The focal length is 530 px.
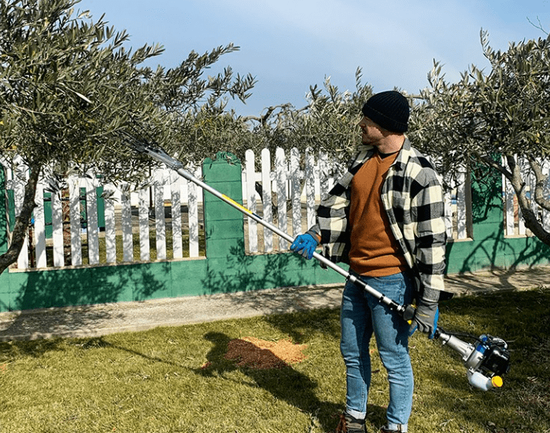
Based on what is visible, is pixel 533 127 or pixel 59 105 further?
pixel 533 127

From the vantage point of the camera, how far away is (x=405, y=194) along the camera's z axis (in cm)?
311

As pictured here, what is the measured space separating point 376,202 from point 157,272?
4.92m

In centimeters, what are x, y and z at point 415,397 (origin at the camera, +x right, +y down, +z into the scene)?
(110, 142, 413)

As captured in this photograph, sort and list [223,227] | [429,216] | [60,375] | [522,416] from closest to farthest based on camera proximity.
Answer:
[429,216], [522,416], [60,375], [223,227]

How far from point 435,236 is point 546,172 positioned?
6938 mm

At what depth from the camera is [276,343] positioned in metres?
5.46

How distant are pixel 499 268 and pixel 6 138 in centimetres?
785

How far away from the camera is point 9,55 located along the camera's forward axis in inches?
126

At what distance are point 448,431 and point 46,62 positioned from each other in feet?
11.6

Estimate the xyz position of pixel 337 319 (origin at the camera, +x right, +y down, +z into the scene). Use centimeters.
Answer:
(74, 121, 619)

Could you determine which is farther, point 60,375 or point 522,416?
point 60,375

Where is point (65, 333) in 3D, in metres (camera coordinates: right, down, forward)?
(-2.35, 1.31, 5.91)

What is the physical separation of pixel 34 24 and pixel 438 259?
2923mm

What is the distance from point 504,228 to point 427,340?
5.34 m

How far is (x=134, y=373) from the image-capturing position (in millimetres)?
4727

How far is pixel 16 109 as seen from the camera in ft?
10.6

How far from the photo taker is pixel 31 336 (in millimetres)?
5871

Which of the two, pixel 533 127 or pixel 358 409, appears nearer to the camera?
pixel 358 409

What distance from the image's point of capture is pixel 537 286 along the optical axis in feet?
24.3

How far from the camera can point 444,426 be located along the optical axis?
3654mm

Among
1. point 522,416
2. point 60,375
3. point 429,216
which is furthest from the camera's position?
point 60,375

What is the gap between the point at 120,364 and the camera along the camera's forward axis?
495cm
